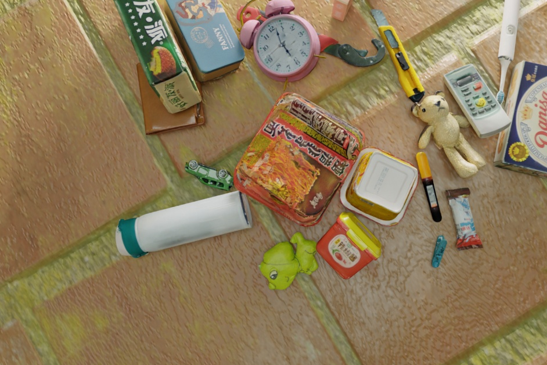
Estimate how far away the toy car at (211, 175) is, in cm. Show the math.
Endpoints: (185, 168), (233, 183)
True size ≈ 8.6 cm
Size in pixels = √((233 - 185)² + (183 - 168)²) = 50 px
Focal length ≈ 530 px
Distance = focal length · true size / size in pixels = 530 · 8.6 / 50 = 91.2 cm
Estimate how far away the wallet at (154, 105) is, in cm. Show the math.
Endpoints: (139, 63), (149, 134)
True size ≈ 12.6 cm
Size in pixels = √((149 - 139)² + (134 - 63)²) = 72 px
Distance = focal length · true size / size in pixels = 530 · 12.6 / 72 = 92.8 cm
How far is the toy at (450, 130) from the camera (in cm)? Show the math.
Endpoints: (415, 103), (477, 172)
True size ≈ 15.5 cm
Size in pixels = √((477 - 415)² + (172 - 103)²) = 93 px
Distance = focal length · true size / size in pixels = 530 · 15.5 / 93 = 88.3 cm
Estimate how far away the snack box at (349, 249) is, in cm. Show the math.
Endpoints: (337, 217), (378, 257)
True size ≈ 9.5 cm
Size in pixels = √((378 - 337)² + (257 - 217)²) = 57 px
Distance = focal length · true size / size in pixels = 530 · 9.5 / 57 = 88.3 cm
